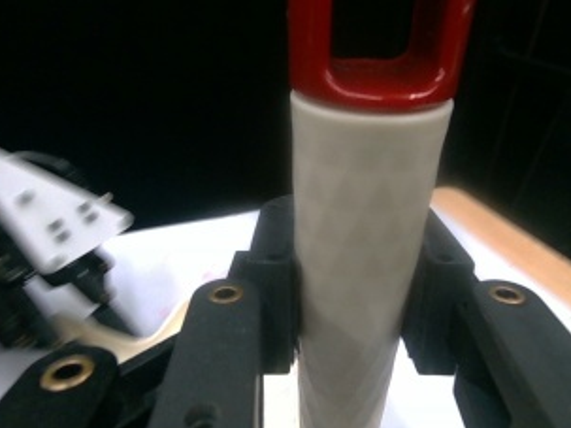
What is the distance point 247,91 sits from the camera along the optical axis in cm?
105.0

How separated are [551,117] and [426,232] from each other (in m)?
1.347

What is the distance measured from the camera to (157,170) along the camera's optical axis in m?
1.058

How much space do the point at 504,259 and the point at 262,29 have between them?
31.28 inches

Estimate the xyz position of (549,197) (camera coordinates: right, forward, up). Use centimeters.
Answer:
(89.0, 132.3, 5.7)

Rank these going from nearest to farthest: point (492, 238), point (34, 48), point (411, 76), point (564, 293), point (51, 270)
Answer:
point (411, 76)
point (51, 270)
point (564, 293)
point (492, 238)
point (34, 48)

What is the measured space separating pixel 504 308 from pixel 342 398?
44 millimetres

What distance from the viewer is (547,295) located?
39.4cm

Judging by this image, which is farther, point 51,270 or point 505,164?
point 505,164

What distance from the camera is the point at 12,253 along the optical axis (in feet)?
0.775

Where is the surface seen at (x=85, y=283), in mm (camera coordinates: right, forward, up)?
(-141, 298, -50)

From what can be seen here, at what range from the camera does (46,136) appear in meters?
0.927

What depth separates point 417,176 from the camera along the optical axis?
0.064 meters

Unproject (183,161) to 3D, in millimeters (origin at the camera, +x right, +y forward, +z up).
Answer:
(-259, 1073, 136)

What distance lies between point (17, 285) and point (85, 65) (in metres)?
0.778

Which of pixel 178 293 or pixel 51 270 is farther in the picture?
pixel 178 293

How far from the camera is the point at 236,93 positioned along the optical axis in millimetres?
1041

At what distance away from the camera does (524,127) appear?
1232mm

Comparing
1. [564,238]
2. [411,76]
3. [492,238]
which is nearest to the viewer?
[411,76]

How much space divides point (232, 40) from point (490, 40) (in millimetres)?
814

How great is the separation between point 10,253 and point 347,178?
0.784 feet

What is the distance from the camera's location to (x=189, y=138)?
1.050 m

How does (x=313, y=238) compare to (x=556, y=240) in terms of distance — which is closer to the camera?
(x=313, y=238)
